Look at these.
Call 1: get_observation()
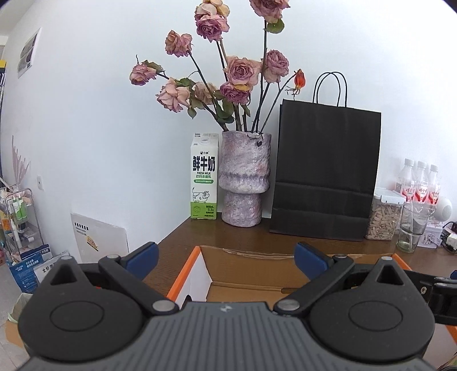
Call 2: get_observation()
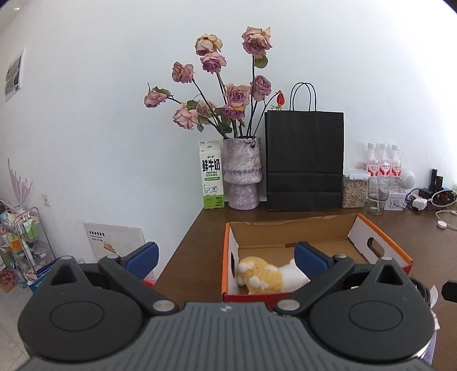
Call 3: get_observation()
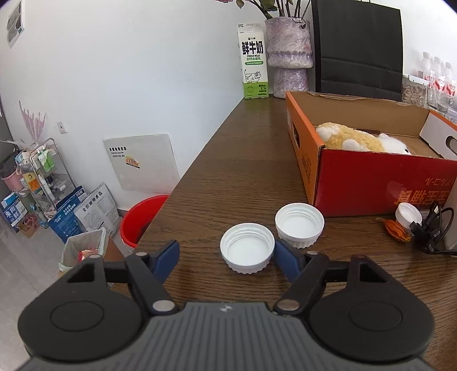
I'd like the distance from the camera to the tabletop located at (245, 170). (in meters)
roughly 0.270m
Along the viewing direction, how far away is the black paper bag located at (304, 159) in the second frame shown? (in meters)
roughly 0.651m
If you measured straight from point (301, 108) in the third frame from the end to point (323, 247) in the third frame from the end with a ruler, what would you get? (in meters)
roughly 0.333m
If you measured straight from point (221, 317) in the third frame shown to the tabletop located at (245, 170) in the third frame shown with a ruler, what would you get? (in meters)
roughly 0.226m
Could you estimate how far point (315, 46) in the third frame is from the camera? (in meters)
roughly 0.448m
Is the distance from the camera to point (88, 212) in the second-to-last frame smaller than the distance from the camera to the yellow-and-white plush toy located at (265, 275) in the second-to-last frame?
no
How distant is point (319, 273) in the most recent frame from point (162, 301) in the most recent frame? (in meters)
roughly 0.063m
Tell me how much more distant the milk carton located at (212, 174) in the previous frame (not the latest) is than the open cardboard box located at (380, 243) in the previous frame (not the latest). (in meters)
roughly 0.370m
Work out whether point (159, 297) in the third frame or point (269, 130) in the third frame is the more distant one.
point (269, 130) in the third frame
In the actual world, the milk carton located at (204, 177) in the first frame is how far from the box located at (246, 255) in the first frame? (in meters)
roughly 0.307m
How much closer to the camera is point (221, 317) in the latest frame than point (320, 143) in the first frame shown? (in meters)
0.409m
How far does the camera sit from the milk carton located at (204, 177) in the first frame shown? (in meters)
roughly 0.567m
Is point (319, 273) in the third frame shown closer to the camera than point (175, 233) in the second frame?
yes
